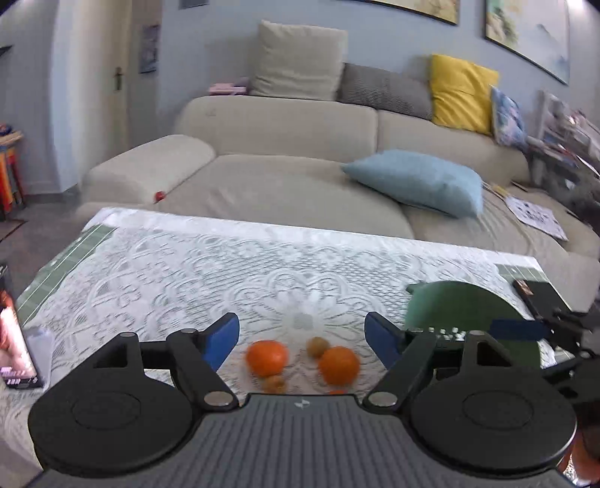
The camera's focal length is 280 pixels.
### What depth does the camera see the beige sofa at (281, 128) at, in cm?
119.6 centimetres

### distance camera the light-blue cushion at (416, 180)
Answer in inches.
29.5 inches

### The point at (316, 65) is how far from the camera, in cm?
112.8 centimetres

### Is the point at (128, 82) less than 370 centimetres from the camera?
Yes

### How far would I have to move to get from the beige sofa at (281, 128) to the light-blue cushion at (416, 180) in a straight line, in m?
0.712 metres

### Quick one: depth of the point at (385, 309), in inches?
16.3 inches

